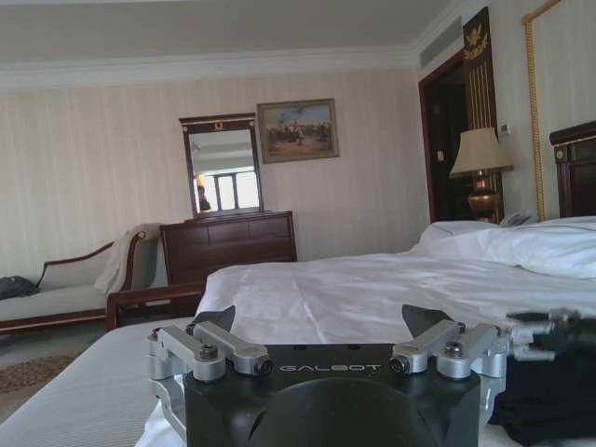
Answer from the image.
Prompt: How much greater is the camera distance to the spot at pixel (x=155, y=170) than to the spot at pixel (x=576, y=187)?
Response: 146 cm

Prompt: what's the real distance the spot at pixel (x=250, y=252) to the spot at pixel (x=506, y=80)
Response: 243 cm

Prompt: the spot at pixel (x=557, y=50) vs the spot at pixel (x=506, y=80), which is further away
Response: The spot at pixel (x=506, y=80)

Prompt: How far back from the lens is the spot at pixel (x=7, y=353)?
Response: 282 cm

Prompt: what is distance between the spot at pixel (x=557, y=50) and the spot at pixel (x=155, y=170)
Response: 333 cm

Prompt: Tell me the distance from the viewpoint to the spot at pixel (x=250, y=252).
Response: 329 cm

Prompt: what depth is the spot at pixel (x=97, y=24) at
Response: 282 cm

